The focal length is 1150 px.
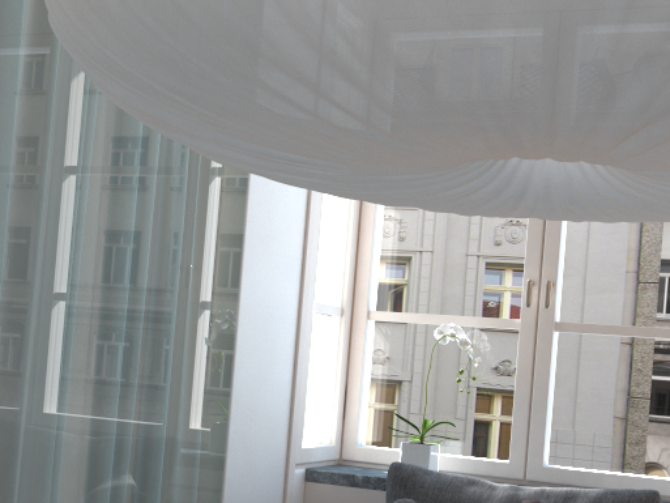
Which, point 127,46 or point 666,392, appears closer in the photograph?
point 127,46

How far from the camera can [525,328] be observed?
405 centimetres

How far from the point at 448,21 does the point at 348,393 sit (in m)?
3.18

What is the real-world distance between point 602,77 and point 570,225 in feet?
200

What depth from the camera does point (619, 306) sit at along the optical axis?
5916 cm

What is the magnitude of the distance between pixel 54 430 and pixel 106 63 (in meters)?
1.25

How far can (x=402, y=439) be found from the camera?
207 feet

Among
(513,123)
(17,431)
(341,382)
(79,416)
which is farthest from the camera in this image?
(341,382)

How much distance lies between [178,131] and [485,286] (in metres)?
61.6

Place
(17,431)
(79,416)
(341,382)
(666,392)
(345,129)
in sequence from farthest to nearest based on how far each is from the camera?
(666,392), (341,382), (79,416), (17,431), (345,129)

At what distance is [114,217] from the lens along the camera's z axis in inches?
109

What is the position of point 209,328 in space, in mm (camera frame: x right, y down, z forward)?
(-354, 218, 3248)

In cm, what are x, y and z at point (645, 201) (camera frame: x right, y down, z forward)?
(48, -8, 181)

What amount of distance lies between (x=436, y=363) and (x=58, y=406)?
61.2 metres

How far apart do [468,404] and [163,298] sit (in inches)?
2364

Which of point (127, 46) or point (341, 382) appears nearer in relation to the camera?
point (127, 46)

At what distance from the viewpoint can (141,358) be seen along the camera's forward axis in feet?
9.54

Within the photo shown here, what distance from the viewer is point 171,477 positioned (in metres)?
3.07

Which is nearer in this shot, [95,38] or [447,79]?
[447,79]

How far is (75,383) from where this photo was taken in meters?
2.63

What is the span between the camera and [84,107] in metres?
2.64

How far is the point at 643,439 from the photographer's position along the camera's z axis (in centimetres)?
5731

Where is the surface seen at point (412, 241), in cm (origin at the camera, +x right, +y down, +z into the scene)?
(428, -55, 6479)
